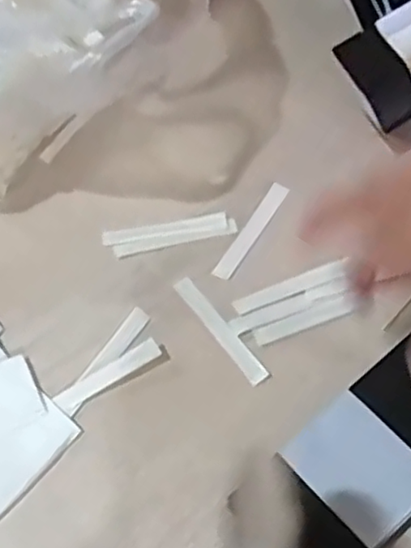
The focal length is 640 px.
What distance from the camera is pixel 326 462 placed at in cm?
39.0

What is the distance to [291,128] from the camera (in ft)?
1.681

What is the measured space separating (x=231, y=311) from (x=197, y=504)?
0.135 m

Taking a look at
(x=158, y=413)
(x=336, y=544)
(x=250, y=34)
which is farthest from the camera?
(x=250, y=34)

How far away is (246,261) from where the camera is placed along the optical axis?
469 millimetres

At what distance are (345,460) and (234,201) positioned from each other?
0.205 meters

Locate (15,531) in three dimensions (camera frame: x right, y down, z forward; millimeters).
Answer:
(-117, 160, 377)

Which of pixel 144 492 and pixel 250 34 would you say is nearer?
pixel 144 492

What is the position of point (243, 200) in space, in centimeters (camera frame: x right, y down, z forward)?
(2.7, -5.3, 49.1)

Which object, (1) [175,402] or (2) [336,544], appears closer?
(2) [336,544]

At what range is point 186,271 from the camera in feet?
1.529

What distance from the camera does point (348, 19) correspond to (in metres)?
0.579

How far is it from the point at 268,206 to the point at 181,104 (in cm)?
12.4

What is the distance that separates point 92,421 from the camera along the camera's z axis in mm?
408

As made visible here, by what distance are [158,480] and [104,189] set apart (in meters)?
0.228

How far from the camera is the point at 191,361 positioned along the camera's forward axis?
43.2 cm

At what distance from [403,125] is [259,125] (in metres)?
0.104

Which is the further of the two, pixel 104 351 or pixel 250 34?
pixel 250 34

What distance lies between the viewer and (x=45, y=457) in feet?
1.302

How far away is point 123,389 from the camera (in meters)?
0.419

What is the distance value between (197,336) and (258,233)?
0.299 feet

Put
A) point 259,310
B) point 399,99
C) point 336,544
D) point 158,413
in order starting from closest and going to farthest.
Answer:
point 336,544 < point 158,413 < point 259,310 < point 399,99

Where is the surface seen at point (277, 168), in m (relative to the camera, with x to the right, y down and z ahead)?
(0.052, -0.077, 0.496)
